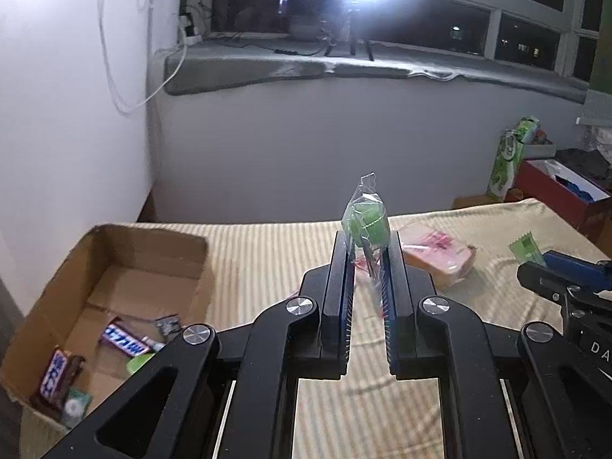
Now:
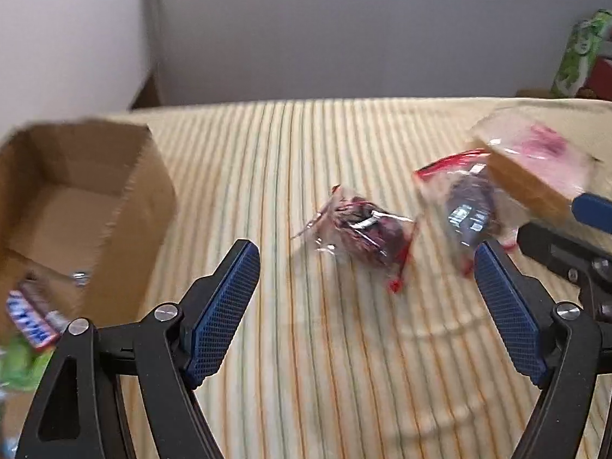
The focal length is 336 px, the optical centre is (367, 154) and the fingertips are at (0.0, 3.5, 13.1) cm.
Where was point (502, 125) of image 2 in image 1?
[408, 233]
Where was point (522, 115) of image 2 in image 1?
[426, 225]
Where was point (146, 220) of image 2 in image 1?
[207, 290]
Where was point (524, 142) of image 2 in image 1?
[422, 243]
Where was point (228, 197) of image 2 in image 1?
[247, 281]
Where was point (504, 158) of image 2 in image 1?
[407, 254]
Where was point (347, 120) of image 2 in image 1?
[317, 236]
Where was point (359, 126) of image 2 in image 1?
[325, 239]
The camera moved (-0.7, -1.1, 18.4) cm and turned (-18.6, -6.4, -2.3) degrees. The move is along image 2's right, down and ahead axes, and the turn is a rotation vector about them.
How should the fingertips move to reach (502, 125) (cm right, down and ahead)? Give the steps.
Match in image 1: (408, 233)
Lens distortion: too large to triangulate
Depth ~ 26.2 cm
Right of the camera ~ 11.2 cm
Down from the camera ~ -2.4 cm
Offset = (right, down, depth) - fingertips = (11.2, -2.4, 26.2) - (0.0, 3.5, 13.1) = (11.2, -5.9, 13.1) cm
Would closing now pinch that exact spot? no
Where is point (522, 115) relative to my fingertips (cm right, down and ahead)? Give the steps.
Match in image 1: (426, 225)
Lens distortion: too large to triangulate
Depth ~ 28.0 cm
Right of the camera ~ 14.0 cm
Down from the camera ~ -3.5 cm
Offset = (right, down, depth) - fingertips = (14.0, -3.5, 28.0) - (0.0, 3.5, 13.1) = (14.0, -7.0, 14.9) cm
Would closing now pinch that exact spot? no
